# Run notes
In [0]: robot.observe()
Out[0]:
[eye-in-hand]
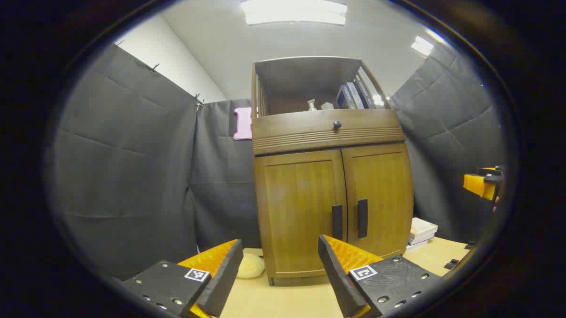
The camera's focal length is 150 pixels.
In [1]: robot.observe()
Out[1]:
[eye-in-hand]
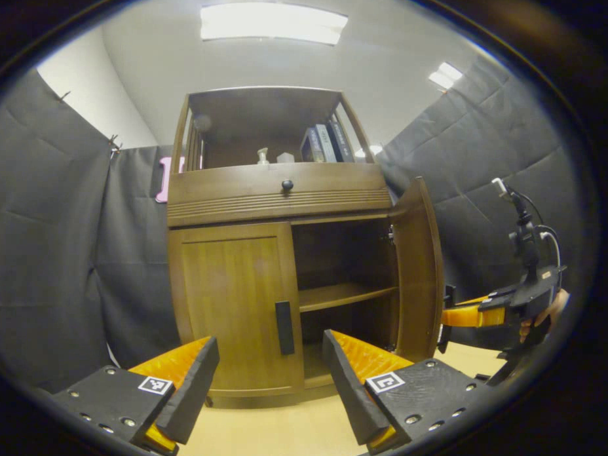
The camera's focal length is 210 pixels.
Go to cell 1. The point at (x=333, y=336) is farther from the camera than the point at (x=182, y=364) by 2 inches.
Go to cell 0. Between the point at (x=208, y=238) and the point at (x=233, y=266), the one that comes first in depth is the point at (x=233, y=266).
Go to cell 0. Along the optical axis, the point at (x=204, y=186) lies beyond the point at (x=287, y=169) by 17 inches.
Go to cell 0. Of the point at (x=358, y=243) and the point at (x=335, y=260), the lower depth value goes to the point at (x=335, y=260).
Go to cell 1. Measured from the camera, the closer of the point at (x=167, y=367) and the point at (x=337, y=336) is the point at (x=167, y=367).
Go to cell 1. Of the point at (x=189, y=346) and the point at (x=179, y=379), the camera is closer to the point at (x=179, y=379).
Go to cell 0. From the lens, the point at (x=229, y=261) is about 3 inches away.
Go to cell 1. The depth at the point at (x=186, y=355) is 3 inches.
